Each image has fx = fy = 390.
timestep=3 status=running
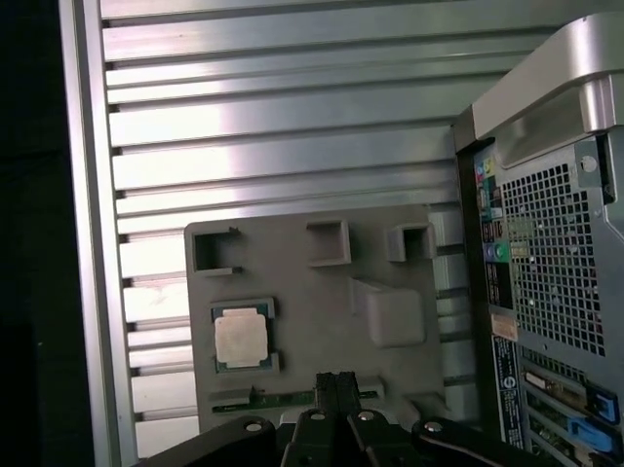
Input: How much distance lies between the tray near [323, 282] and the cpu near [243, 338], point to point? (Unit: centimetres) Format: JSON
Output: {"result_cm": 8.3}
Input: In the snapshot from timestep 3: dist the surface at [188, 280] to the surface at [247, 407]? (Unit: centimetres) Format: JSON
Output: {"result_cm": 12.0}
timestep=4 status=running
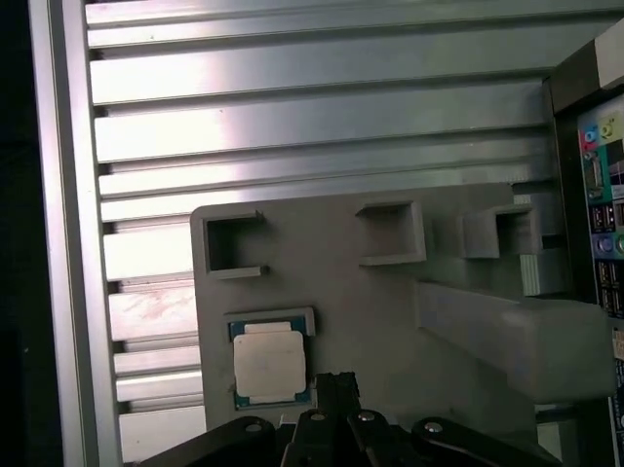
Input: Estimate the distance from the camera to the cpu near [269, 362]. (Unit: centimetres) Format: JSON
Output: {"result_cm": 23.6}
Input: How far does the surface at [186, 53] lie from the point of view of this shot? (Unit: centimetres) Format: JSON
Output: {"result_cm": 26.4}
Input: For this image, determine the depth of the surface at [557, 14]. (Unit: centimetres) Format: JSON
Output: {"result_cm": 27.3}
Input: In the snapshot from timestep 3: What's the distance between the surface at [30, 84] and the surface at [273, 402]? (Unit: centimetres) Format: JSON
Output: {"result_cm": 130.2}
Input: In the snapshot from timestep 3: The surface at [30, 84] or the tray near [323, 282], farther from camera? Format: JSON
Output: {"result": "surface at [30, 84]"}
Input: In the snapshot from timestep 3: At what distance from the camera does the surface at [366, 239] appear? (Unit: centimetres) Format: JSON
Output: {"result_cm": 34.5}
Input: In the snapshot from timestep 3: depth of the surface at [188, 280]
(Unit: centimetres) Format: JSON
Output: {"result_cm": 34.0}
